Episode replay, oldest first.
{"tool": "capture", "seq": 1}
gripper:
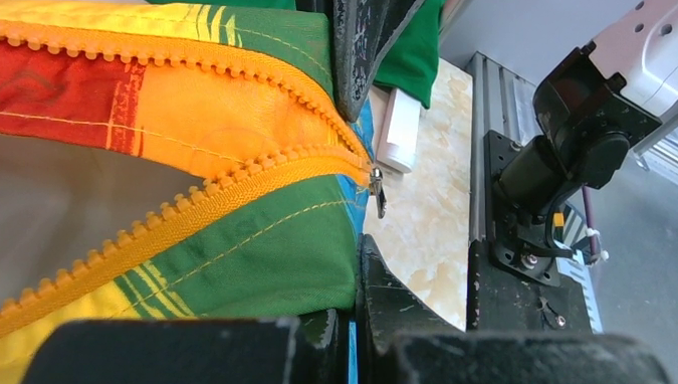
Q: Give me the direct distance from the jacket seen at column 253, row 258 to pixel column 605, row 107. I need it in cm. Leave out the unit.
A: 30.9
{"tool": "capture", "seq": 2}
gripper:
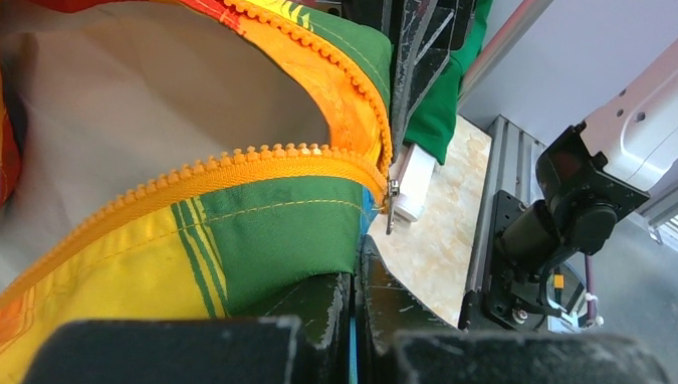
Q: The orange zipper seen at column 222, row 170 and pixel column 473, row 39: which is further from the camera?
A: pixel column 473, row 39
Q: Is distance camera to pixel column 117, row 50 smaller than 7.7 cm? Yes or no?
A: no
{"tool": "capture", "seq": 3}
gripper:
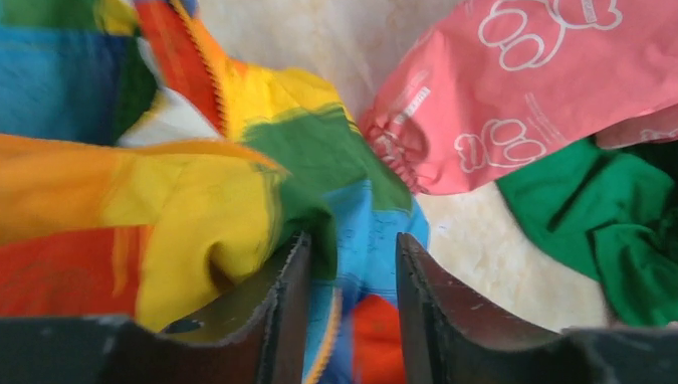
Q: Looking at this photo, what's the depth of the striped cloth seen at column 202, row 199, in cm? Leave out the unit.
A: 11.8
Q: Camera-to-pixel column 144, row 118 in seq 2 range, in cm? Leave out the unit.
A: 14.6
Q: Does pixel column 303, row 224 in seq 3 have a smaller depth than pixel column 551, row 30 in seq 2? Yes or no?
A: yes
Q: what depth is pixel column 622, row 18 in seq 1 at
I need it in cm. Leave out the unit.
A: 31.3
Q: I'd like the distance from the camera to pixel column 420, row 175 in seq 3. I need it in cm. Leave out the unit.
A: 29.6
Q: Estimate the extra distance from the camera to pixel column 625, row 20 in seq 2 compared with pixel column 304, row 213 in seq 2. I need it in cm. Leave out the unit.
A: 45.9
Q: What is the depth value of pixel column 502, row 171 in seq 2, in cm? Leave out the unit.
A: 57.9
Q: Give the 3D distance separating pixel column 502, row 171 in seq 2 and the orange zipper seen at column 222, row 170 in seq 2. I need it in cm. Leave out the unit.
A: 53.6
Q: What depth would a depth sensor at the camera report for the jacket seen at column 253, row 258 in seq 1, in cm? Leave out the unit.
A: 9.8
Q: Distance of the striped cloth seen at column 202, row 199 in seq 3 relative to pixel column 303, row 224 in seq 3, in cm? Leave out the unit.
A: 3.4
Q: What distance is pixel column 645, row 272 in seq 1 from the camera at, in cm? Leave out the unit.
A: 44.7
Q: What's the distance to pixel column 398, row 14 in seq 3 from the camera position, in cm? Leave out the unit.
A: 36.7
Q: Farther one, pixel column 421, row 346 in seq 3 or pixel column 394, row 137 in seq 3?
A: pixel column 394, row 137 in seq 3
